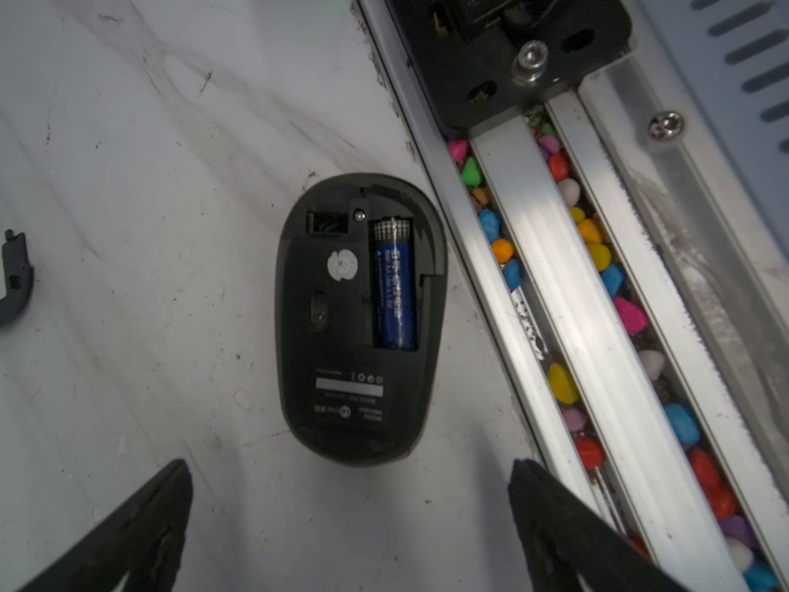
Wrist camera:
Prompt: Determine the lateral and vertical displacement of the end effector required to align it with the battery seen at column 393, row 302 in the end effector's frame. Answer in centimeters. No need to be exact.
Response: The gripper should go 1 centimeter right and 3 centimeters up.

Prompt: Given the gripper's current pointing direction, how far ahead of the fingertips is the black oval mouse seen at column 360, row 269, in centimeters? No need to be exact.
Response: About 4 centimeters.

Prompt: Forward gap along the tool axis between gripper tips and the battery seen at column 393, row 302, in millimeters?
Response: Around 35 millimeters to go.

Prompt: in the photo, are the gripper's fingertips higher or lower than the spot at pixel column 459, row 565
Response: In the photo, the gripper's fingertips appear higher than the spot at pixel column 459, row 565.

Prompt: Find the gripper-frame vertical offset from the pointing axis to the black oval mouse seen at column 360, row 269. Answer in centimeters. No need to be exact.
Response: Move 4 centimeters up.

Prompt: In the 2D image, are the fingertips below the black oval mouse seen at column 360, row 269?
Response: Yes.

